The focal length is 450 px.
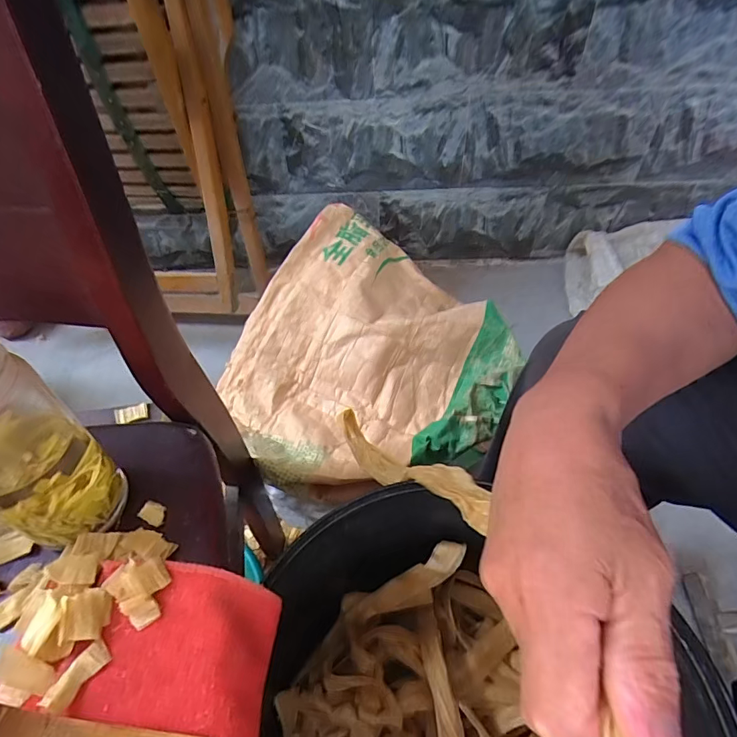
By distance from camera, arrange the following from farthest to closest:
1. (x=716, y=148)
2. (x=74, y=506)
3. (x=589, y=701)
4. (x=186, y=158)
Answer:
(x=716, y=148)
(x=186, y=158)
(x=74, y=506)
(x=589, y=701)

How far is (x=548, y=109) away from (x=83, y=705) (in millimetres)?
1259

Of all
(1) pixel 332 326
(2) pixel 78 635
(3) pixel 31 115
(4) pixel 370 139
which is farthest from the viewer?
(4) pixel 370 139

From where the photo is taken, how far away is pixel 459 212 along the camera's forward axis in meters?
1.163

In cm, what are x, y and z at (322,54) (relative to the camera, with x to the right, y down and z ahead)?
(-8.1, -54.8, 78.8)

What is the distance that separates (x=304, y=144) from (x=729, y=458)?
90.2cm

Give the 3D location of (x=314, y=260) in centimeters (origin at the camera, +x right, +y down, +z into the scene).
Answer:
(-8.7, -17.4, 72.8)

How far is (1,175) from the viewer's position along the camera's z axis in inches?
10.01

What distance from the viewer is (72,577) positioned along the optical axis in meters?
0.290

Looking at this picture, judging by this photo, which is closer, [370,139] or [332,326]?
[332,326]

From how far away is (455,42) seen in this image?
866 mm

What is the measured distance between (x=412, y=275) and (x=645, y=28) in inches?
30.87

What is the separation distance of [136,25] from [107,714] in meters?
0.768

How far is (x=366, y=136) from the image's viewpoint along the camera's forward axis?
0.965 metres

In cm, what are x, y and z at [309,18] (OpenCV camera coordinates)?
(-9.4, -55.6, 71.7)

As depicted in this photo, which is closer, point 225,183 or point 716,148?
point 225,183

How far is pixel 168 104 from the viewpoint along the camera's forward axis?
71.6cm

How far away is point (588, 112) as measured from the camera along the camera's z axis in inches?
41.53

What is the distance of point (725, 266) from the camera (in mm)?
285

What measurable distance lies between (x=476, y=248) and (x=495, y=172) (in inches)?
7.85

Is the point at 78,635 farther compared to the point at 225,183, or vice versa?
the point at 225,183

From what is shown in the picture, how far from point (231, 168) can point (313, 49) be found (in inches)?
9.80

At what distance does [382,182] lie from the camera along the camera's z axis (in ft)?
3.457
